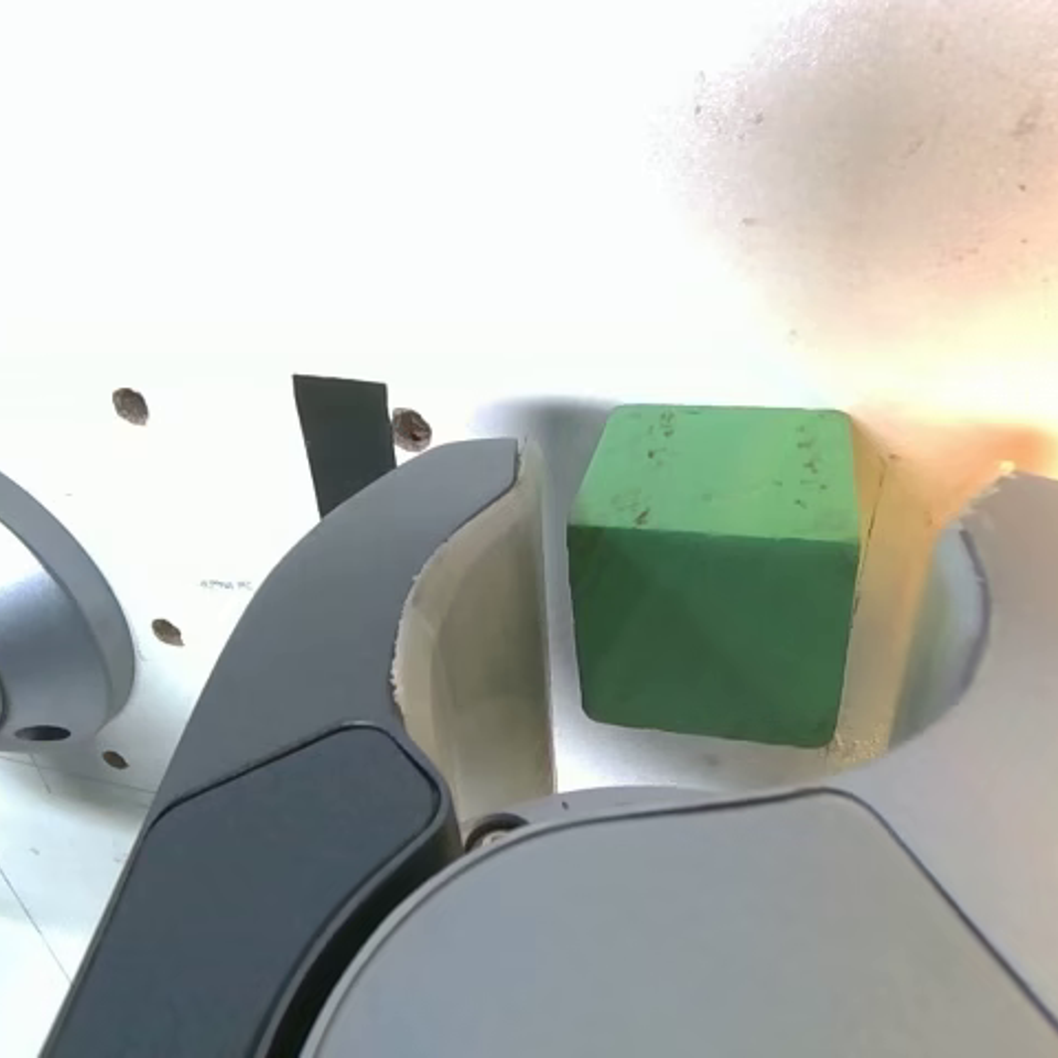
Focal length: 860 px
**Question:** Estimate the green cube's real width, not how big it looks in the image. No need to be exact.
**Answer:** 39 mm

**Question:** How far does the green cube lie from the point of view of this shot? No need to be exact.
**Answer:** 120 mm

